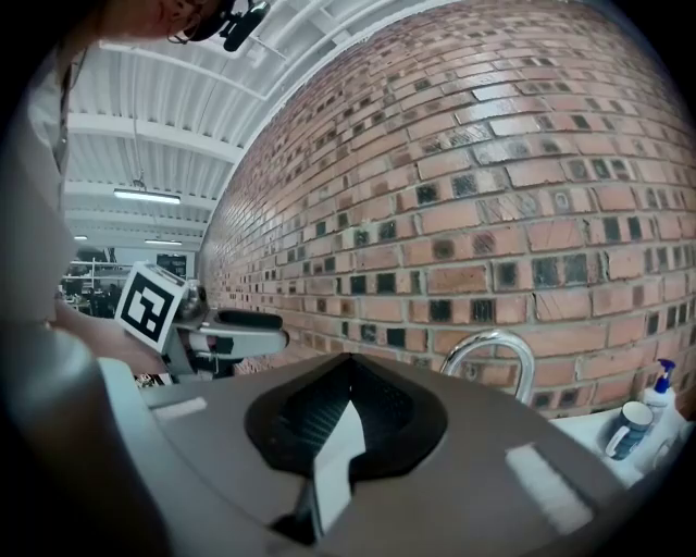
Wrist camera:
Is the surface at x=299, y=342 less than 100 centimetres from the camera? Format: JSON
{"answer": true}
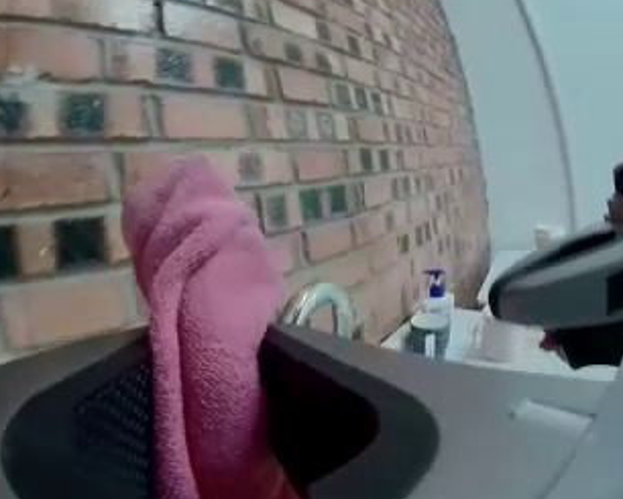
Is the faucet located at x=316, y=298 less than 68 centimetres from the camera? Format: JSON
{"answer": true}
